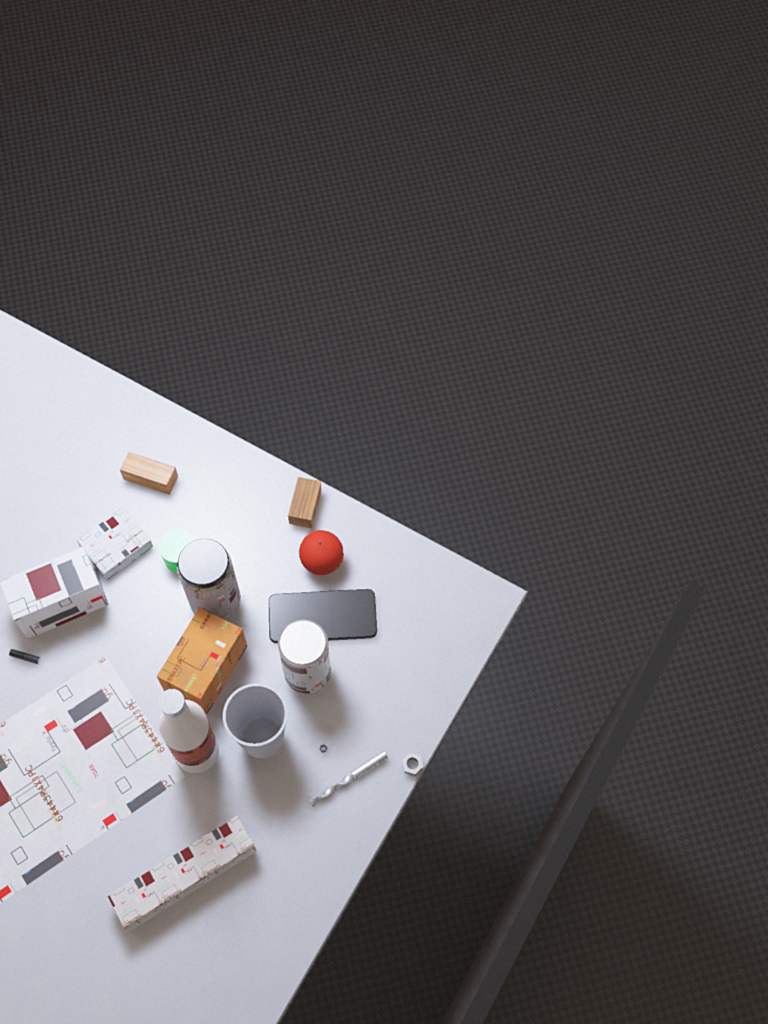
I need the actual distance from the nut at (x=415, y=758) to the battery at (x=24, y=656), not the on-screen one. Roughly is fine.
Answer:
About 0.6m.
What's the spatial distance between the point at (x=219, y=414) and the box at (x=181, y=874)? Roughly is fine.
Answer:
About 1.5m.
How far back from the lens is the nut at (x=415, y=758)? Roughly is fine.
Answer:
About 1.7m.
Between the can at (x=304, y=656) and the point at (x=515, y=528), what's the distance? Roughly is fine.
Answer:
About 1.2m.
